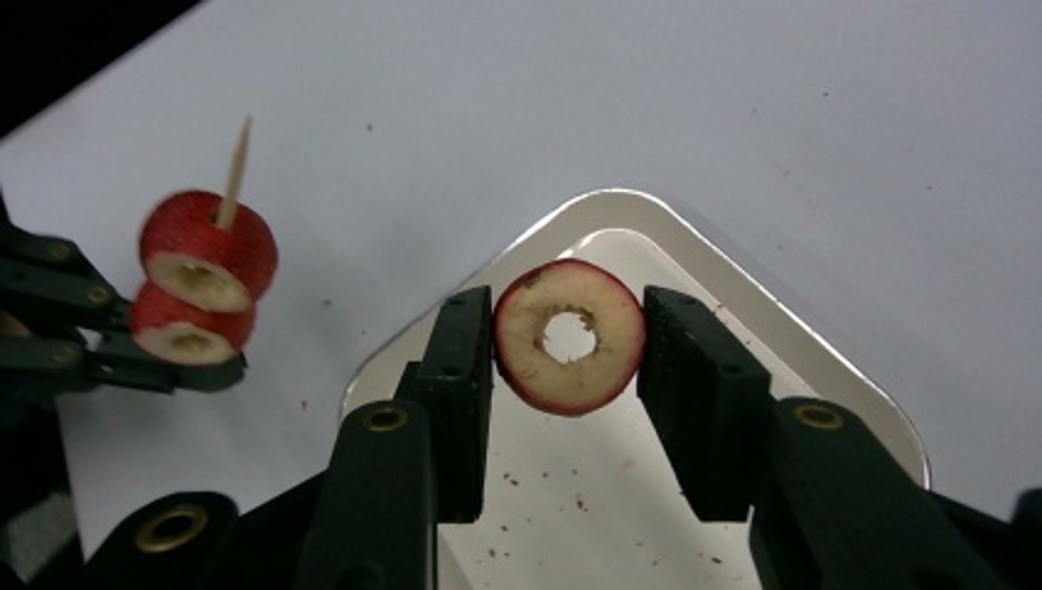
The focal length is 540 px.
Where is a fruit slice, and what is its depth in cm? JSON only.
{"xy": [568, 387], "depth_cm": 8.1}
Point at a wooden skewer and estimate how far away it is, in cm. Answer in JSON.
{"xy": [227, 215], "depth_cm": 12.9}
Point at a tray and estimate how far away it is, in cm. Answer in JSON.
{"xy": [588, 524], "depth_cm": 17.5}
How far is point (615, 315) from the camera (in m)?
0.082
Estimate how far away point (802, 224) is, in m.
0.199
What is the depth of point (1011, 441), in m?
0.157
